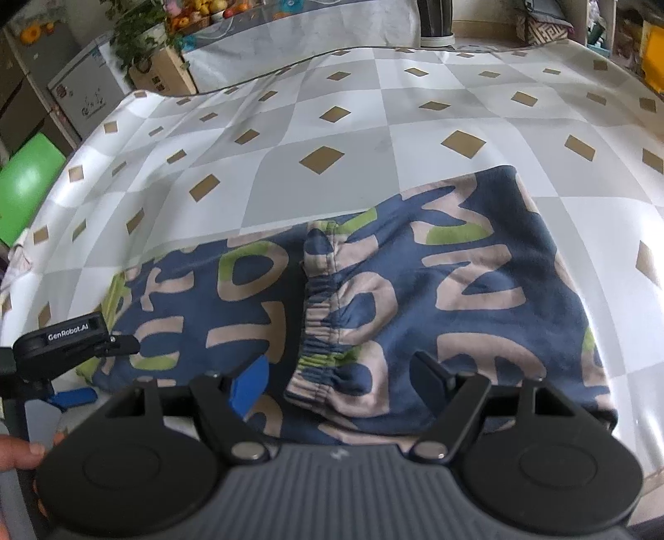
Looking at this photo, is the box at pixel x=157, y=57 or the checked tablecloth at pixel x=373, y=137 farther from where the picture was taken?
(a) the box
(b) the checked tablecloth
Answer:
a
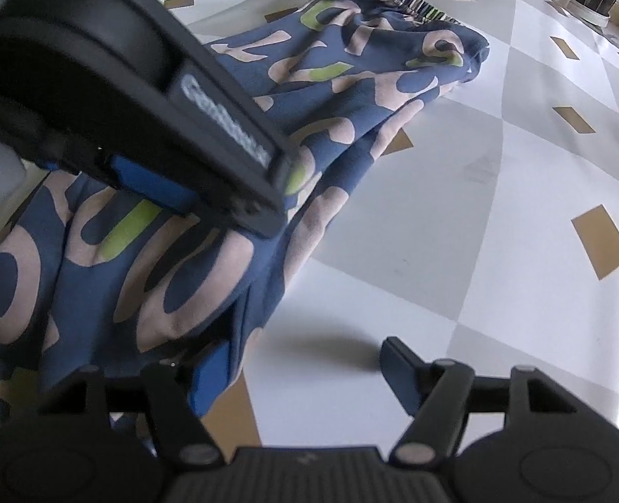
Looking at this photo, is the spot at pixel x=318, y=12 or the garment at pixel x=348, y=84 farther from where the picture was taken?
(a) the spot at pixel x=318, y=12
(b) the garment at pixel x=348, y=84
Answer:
a
